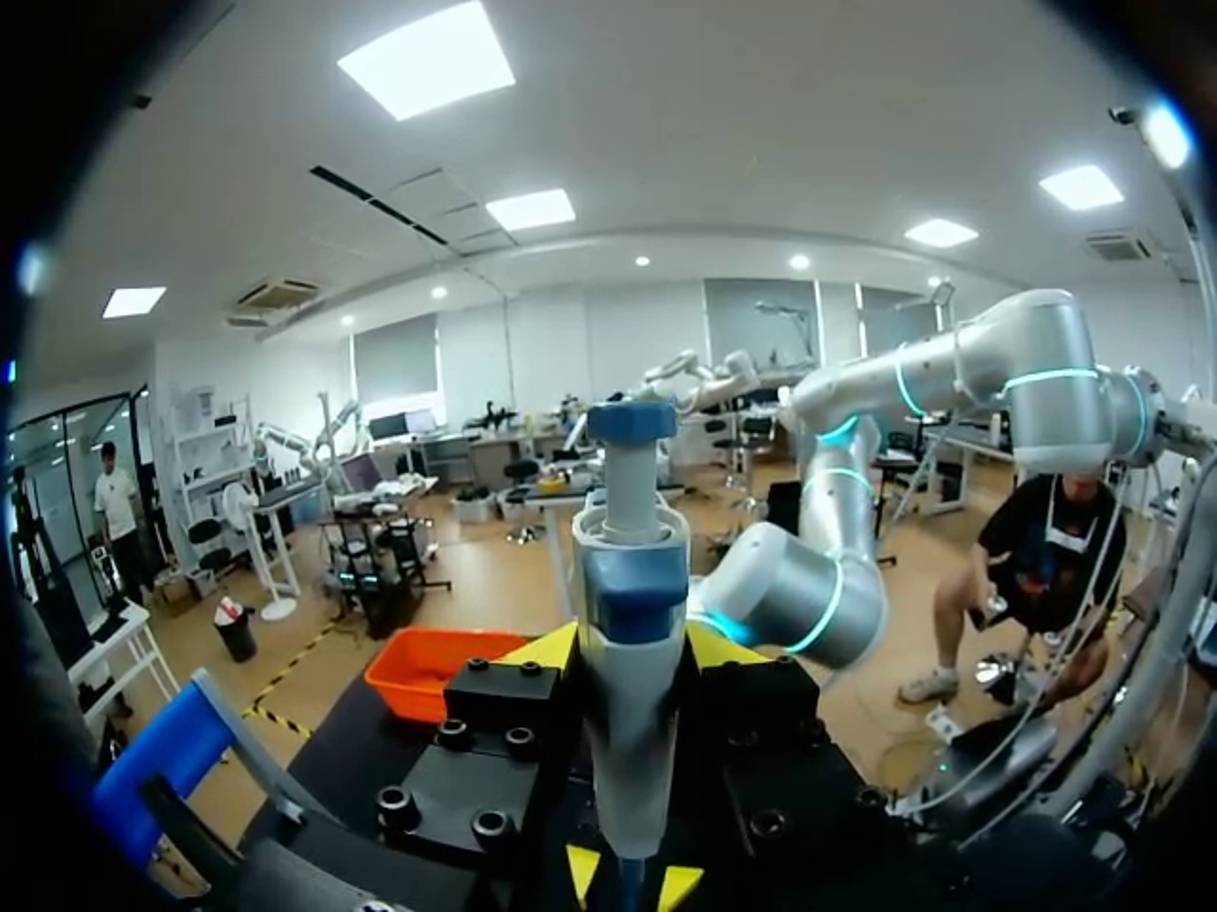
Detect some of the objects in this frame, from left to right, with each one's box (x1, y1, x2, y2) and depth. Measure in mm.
- computer monitor: [342, 454, 382, 492], 1976 mm
- orange plastic bin: [363, 627, 529, 724], 578 mm
- computer monitor: [367, 412, 409, 441], 4932 mm
- computer monitor: [405, 408, 435, 435], 4943 mm
- black office chair: [504, 460, 542, 545], 3403 mm
- white table: [523, 484, 685, 619], 1755 mm
- black office chair: [705, 418, 740, 488], 4169 mm
- black office chair: [732, 418, 776, 515], 3659 mm

